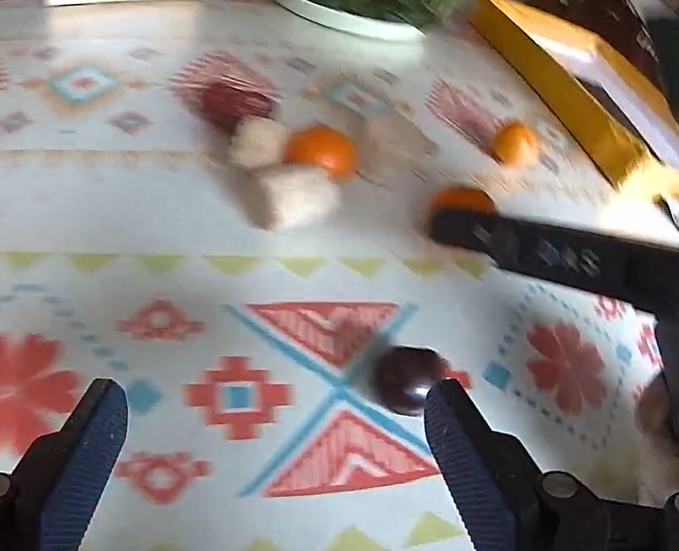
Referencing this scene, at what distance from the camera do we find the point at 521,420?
7.75 inches

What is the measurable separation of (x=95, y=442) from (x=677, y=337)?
18.1cm

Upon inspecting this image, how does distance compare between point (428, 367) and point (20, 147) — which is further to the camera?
point (20, 147)

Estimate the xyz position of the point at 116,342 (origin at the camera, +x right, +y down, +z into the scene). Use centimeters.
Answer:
(-8.3, 2.6, 16.8)

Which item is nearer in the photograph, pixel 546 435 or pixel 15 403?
pixel 15 403

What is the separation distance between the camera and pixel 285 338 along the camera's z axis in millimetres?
191

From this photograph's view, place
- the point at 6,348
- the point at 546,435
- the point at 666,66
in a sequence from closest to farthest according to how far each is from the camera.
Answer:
1. the point at 666,66
2. the point at 6,348
3. the point at 546,435

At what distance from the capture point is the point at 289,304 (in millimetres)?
202

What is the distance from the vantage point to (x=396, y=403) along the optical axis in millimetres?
175

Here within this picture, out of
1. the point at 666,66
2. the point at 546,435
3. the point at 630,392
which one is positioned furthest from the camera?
the point at 630,392

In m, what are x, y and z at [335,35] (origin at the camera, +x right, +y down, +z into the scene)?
(0.001, -0.209, 0.390)

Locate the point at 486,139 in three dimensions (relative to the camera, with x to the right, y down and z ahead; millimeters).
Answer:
(110, -98, 340)

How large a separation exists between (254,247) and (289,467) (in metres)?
0.099

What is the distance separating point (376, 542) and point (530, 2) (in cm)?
306.2

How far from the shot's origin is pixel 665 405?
156 mm

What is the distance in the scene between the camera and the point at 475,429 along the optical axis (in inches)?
3.63

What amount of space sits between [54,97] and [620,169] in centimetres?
41.9

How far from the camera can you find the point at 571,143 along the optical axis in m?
0.389

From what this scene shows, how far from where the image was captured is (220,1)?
38.5 centimetres

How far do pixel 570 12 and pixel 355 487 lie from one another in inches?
80.50

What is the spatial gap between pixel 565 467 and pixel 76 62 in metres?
0.370

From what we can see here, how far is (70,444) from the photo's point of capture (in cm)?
7.8

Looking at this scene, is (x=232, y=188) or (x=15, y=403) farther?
(x=232, y=188)
